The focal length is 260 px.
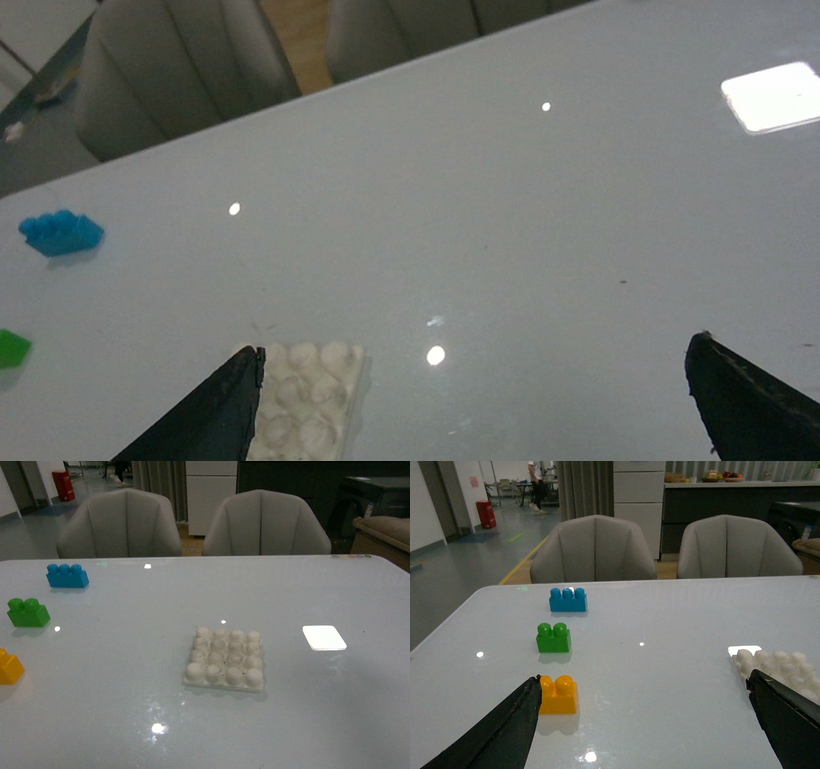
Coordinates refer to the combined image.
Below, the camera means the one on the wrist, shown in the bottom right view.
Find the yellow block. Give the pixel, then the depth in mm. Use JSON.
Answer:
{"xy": [558, 693], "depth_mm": 379}

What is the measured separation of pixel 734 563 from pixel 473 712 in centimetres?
103.5

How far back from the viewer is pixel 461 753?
0.208 feet

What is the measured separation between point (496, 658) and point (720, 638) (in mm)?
485

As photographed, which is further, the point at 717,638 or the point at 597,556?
the point at 597,556

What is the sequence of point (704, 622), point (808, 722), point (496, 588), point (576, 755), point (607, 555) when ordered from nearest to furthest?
point (808, 722) → point (576, 755) → point (704, 622) → point (496, 588) → point (607, 555)

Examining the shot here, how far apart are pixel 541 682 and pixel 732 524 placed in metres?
0.987

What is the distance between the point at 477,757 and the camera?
0.062 m

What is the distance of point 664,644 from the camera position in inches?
21.92

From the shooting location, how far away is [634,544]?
0.974 meters

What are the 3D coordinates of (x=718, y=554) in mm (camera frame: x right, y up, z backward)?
(424, 263, -1041)

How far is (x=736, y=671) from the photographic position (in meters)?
0.474

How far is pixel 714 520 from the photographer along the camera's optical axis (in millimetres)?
1016

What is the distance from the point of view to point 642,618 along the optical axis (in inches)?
25.78

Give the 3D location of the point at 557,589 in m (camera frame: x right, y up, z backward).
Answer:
(-0.148, 0.074, -0.655)

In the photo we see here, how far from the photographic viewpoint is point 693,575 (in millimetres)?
1001

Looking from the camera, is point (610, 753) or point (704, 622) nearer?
point (610, 753)

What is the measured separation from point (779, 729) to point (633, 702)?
0.352 meters
